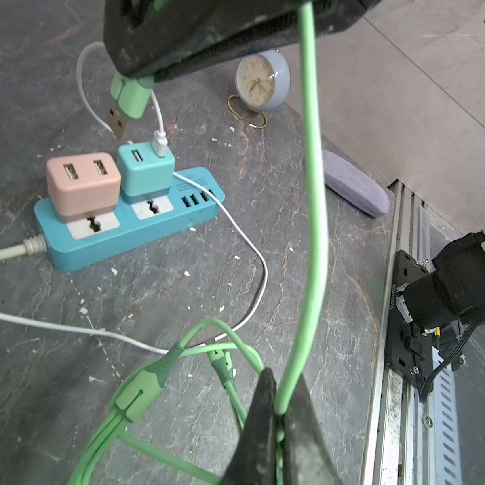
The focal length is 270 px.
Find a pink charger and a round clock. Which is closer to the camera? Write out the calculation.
Pink charger: at (83, 177), depth ≈ 19.1 cm
Round clock: at (264, 69), depth ≈ 41.6 cm
Compare the depths: 19.1 < 41.6
Closer to the camera: pink charger
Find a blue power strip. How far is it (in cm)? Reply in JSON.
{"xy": [86, 241], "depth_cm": 21.4}
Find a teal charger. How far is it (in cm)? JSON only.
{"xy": [145, 169], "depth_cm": 22.2}
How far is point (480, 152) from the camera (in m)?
0.537
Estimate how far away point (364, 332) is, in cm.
34.3
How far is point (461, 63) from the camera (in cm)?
47.1
